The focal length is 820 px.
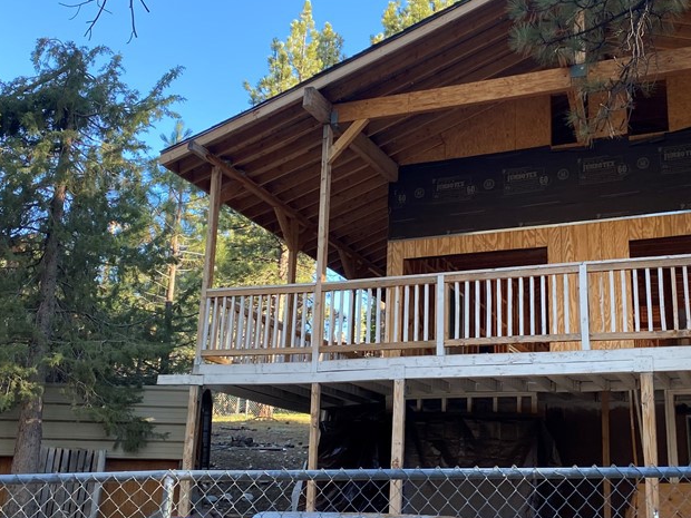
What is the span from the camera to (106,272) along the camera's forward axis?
17.9 m

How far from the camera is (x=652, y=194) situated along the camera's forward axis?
10992 millimetres

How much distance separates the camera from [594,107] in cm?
1095

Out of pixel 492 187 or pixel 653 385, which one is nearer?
pixel 653 385

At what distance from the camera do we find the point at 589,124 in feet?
29.1

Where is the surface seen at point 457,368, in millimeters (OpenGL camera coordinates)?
(1331, -1295, -9665)

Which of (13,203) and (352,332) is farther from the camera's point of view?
(13,203)

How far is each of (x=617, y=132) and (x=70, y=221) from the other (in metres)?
9.70

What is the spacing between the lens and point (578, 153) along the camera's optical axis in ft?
38.1

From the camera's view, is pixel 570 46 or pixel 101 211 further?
pixel 101 211

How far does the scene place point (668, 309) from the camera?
11815mm

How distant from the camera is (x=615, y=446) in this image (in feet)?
39.1

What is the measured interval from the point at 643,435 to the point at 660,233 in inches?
131

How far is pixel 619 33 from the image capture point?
8.01m

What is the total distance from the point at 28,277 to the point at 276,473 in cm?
1308

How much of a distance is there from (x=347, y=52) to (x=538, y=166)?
2130cm

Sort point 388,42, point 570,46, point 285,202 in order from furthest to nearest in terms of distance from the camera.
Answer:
point 285,202 > point 388,42 > point 570,46

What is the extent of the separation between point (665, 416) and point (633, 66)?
5239mm

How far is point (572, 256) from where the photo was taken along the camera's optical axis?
11.3 m

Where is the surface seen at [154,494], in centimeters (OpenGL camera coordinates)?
(-319, -396, -1421)

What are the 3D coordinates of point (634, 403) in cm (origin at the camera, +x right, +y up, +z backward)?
(393, -197, -1087)

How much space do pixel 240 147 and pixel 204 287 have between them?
2.08 metres

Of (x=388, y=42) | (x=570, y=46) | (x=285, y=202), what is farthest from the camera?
(x=285, y=202)
